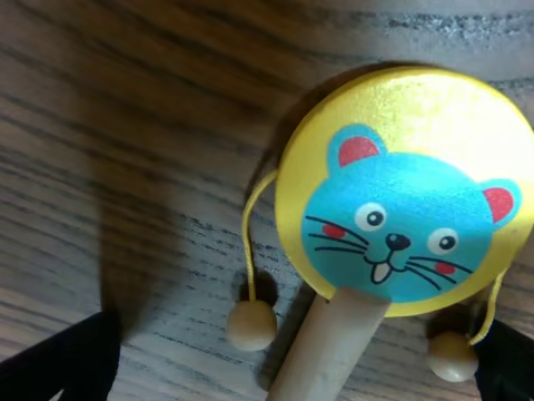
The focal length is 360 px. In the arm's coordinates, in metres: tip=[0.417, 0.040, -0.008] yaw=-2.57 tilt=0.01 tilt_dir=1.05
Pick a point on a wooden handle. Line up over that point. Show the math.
Wooden handle: at (342, 322)
Where the gripper would land: (294, 329)
Offset right in the picture ≈ 0.011 m
Offset up in the picture ≈ 0.015 m
Picture right, in the arm's axes = (cos(yaw), sin(yaw)) = (cos(-2.57), sin(-2.57)) = (-0.841, -0.541)
Picture up, in the arm's axes = (-sin(yaw), cos(yaw)) = (0.541, -0.841)
Move = offset right × picture right + offset up × picture up = 0.011 × (-0.841, -0.541) + 0.015 × (0.541, -0.841) = (-0.001, -0.019) m
Target = tip + move = (0.417, 0.040) + (-0.001, -0.019) = (0.416, 0.021) m
Distance to move = √((-0.001)² + (-0.019)²) = 0.019 m
Already lined up (within 0.02 m)? 0.019 < 0.02, so yes
